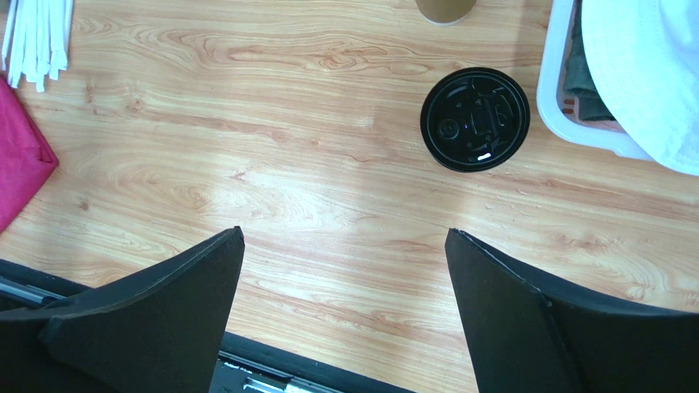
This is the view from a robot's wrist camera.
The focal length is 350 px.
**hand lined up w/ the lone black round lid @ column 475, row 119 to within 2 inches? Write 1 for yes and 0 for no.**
0

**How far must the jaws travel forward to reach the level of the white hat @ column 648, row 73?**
5.7 inches from the fingertips.

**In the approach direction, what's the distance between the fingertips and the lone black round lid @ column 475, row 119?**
7.0 inches in the pointing direction.

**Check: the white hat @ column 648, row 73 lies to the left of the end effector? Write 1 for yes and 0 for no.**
0

